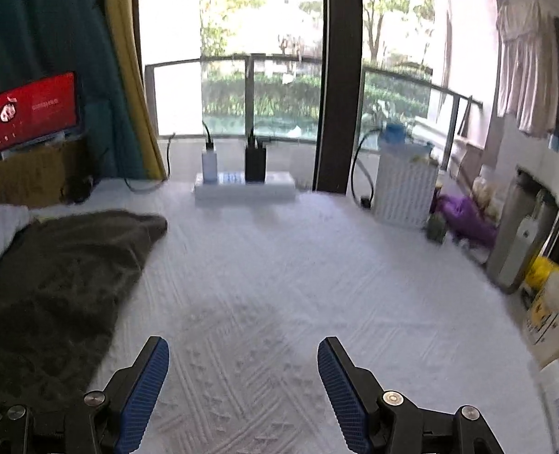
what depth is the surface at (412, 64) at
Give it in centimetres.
Somewhere near 166 centimetres.
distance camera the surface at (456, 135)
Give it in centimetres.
It's about 182 centimetres away.
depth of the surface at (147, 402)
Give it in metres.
That's 0.07 metres.
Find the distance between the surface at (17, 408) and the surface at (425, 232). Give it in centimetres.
Looks like 53 centimetres.
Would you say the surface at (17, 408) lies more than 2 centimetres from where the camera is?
yes
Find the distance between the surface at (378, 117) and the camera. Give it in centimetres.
191 centimetres from the camera.
